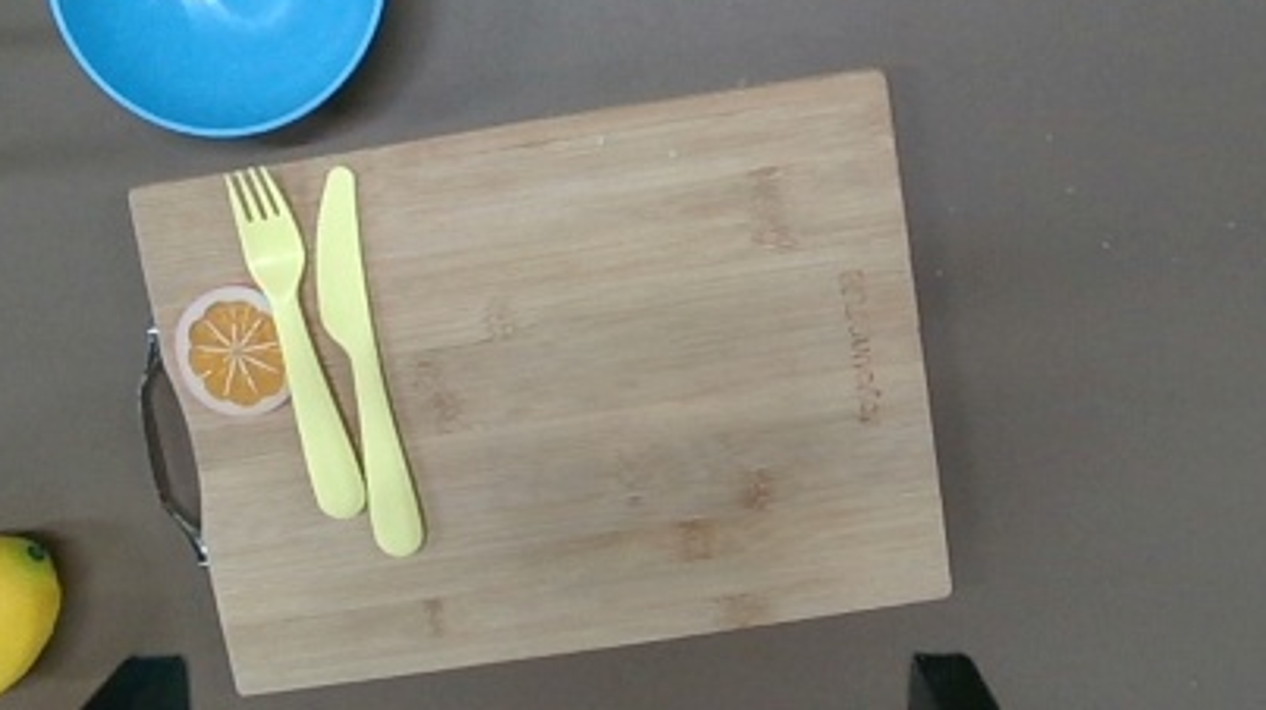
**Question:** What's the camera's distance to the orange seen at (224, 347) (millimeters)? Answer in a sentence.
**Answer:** The z-distance from the camera to the orange seen at (224, 347) is 526 millimeters.

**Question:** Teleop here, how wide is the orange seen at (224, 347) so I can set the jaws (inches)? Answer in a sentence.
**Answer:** The real-world width of the orange seen at (224, 347) is close to 1.9 inches.

